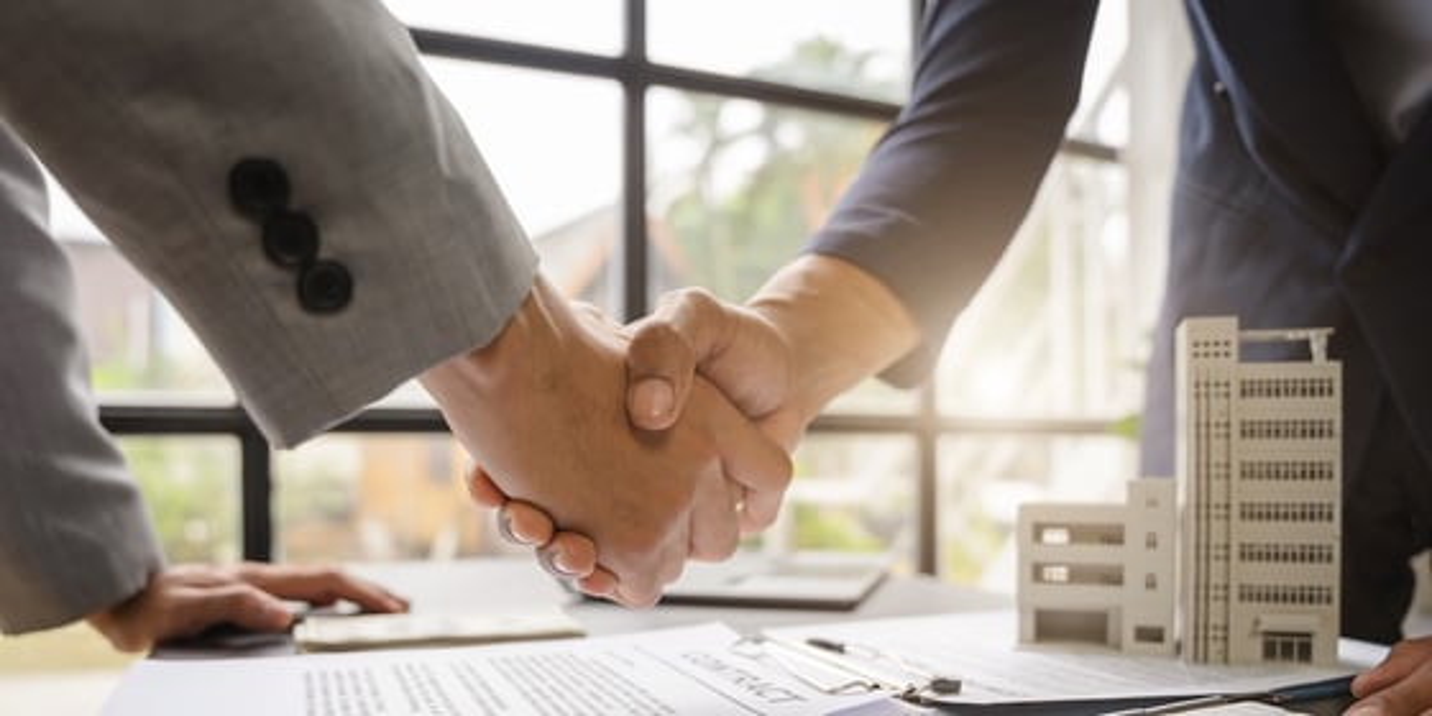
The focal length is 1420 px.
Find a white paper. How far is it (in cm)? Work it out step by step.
Pixel: (1042, 663)
Endpoints: (765, 632), (1364, 668)
Size in the image = sqrt((1364 - 765)^2 + (668 - 632)^2) = 600 px
Real size: about 29.1 cm
Distance = focal length * real size / size in the image = 1420 * 29.1 / 600 = 68.9 cm
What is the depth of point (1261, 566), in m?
0.71
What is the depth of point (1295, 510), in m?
0.70
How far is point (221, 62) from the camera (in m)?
0.56
